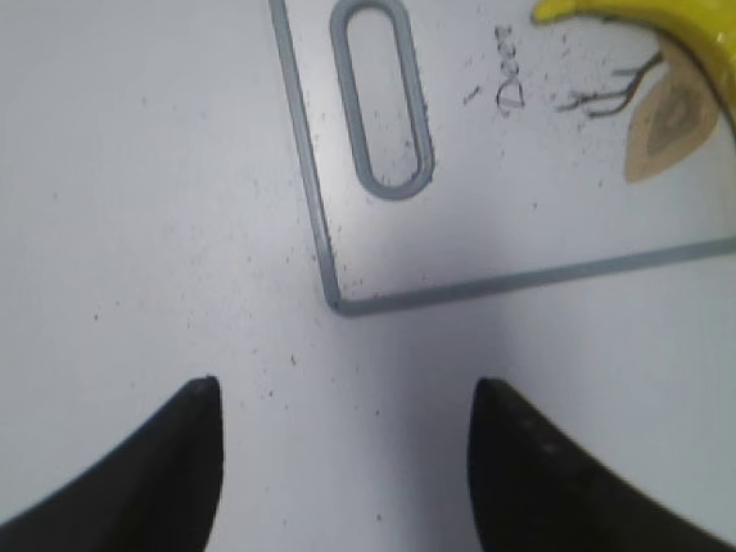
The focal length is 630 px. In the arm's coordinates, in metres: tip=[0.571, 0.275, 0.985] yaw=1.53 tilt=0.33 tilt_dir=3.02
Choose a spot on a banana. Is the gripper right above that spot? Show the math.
Banana: at (695, 4)
Spot straight below the gripper: (327, 307)
Gap right in the image ≈ 0.162 m
Gap up in the image ≈ 0.142 m
Image right, in the arm's axes = (cos(yaw), sin(yaw)) = (cos(1.53), sin(1.53)) = (0.041, 0.999)
Image up, in the arm's axes = (-sin(yaw), cos(yaw)) = (-0.999, 0.041)
Move = gap right · image right + gap up · image up = 0.162 · (0.041, 0.999) + 0.142 · (-0.999, 0.041) = (-0.135, 0.168) m
New position = tip + move = (0.571, 0.275) + (-0.135, 0.168) = (0.436, 0.443) m
Length of the move = √((-0.135)² + 0.168²) = 0.216 m
Lined up (within 0.02 m)? 0.216 ≥ 0.02, so no
